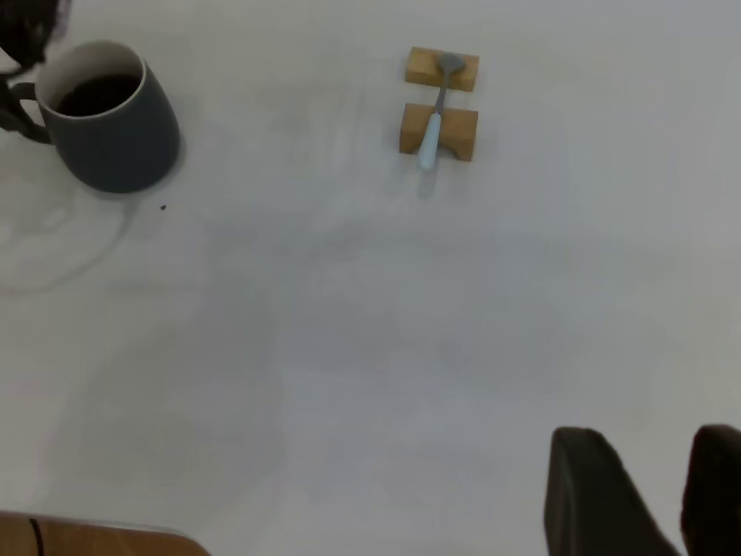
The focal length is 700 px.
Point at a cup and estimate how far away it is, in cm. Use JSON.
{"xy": [119, 150], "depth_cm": 52.5}
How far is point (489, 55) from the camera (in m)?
0.637
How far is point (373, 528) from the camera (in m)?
0.444
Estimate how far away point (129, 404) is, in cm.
48.2
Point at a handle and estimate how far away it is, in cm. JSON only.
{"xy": [428, 151], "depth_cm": 55.4}
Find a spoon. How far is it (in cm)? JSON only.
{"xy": [448, 63], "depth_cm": 61.4}
